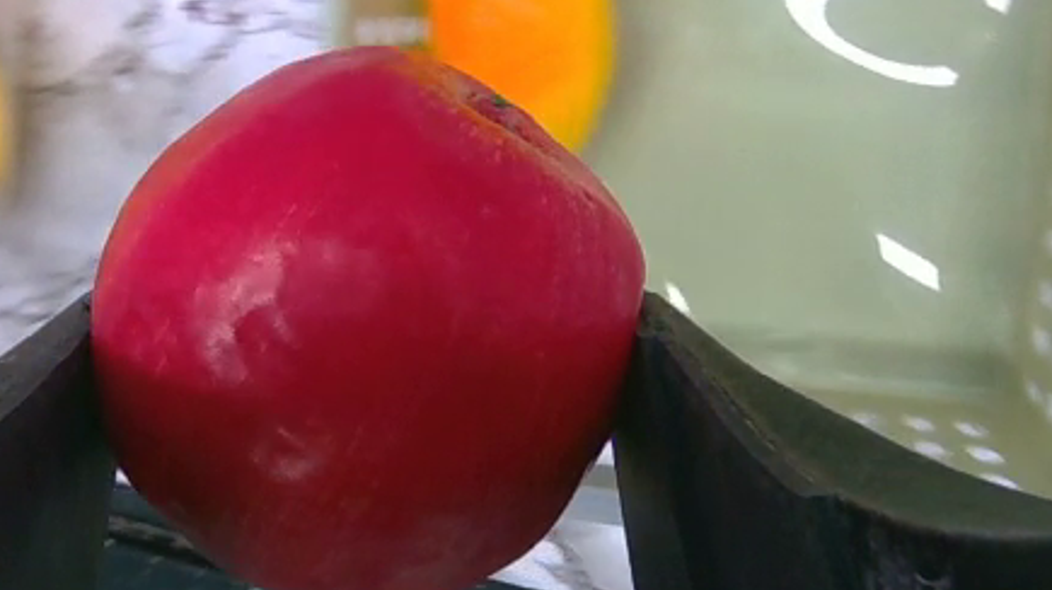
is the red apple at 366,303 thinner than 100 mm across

Yes.

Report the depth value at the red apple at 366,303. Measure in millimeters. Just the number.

103

